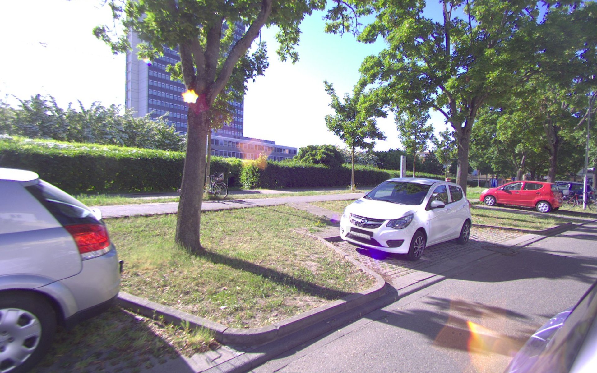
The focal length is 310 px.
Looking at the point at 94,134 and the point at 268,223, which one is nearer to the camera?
the point at 268,223

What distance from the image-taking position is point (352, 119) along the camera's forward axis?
1842 centimetres

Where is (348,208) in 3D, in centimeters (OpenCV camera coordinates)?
(111, 51, 639)

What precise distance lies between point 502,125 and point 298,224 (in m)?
21.1

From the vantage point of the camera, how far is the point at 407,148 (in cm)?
2645

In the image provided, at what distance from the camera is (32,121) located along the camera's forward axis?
22960 mm

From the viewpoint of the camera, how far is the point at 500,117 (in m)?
17.9

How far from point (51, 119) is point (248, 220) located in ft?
82.6

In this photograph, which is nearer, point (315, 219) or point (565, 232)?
point (315, 219)

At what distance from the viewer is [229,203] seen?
1006cm

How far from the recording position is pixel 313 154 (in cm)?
2389

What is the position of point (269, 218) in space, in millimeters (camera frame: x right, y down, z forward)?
(-680, 932, 8352)

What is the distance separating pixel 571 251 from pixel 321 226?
18.2 ft

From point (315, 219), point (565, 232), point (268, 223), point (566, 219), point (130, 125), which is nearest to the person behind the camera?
point (268, 223)

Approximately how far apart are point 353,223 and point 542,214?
11.1 m

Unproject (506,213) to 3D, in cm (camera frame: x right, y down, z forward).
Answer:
(835, 114, 1214)

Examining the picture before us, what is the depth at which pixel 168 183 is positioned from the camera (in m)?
14.0

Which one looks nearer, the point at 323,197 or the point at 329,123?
the point at 323,197

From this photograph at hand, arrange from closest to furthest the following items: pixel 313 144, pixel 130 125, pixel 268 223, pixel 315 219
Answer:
1. pixel 268 223
2. pixel 315 219
3. pixel 313 144
4. pixel 130 125

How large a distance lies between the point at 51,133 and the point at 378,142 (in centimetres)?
2466

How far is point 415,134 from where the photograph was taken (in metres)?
26.8

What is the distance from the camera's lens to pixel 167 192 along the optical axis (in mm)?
13089

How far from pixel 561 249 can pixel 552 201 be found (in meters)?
9.87
